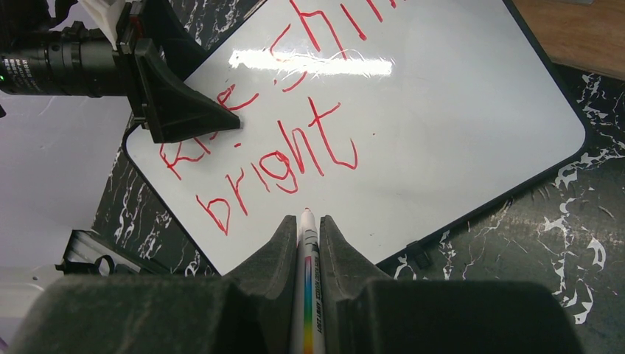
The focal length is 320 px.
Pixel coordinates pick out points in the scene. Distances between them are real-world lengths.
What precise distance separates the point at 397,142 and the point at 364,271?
0.845 ft

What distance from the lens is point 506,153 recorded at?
30.3 cm

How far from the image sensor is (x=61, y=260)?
0.75 m

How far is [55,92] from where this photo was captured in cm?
28.6

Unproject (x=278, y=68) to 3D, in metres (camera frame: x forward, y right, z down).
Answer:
(0.330, -0.036, -0.116)

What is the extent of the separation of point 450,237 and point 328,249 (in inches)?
11.57

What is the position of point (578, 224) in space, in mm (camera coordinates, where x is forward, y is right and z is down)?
(297, 250, 42)

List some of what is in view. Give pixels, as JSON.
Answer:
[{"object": "white marker", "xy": [308, 280]}]

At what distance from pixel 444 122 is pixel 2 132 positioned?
0.81 metres

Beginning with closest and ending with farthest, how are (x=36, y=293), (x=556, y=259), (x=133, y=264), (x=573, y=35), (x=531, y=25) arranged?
(x=556, y=259)
(x=573, y=35)
(x=531, y=25)
(x=36, y=293)
(x=133, y=264)

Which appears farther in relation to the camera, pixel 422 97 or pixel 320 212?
pixel 320 212

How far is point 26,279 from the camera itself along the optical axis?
0.42m

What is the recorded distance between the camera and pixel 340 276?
7.8cm

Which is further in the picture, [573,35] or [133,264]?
[133,264]

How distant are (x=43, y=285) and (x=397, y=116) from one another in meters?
0.52

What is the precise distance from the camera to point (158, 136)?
1.009 ft

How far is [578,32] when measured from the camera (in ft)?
1.07

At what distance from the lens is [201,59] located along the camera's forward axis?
34.5cm
